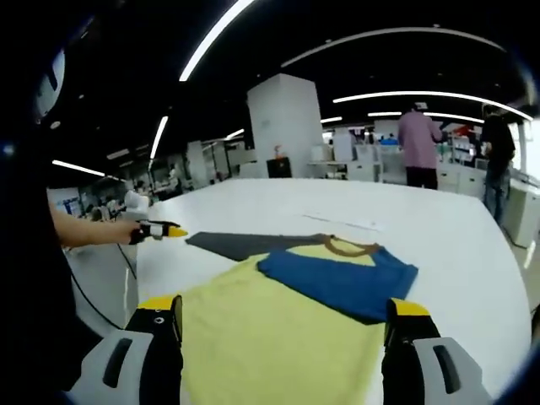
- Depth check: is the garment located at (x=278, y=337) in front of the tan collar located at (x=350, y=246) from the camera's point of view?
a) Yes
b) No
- a)
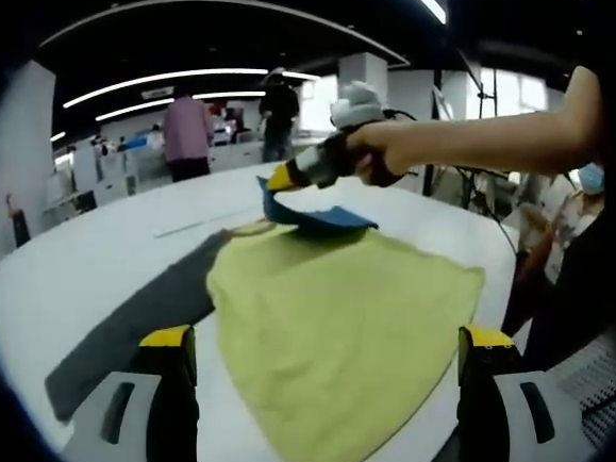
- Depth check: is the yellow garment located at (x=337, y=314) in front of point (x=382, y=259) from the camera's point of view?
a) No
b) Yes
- b)
